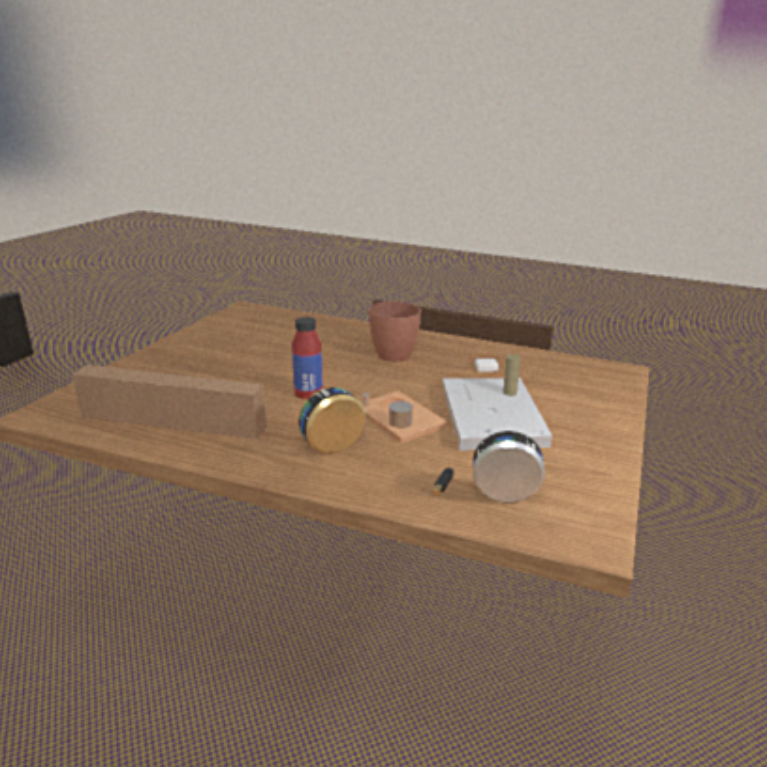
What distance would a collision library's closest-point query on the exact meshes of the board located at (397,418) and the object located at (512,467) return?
approx. 13.9 cm

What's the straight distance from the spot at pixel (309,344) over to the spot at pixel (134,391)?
approx. 24.5 cm

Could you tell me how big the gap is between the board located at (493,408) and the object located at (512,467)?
approx. 8.7 cm

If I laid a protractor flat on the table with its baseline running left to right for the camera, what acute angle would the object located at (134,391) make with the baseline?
approx. 13 degrees

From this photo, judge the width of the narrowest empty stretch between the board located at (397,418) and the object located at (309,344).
approx. 6.8 cm

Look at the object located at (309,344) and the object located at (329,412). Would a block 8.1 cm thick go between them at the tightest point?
yes

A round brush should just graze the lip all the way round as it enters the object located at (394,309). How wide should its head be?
approx. 8.7 cm

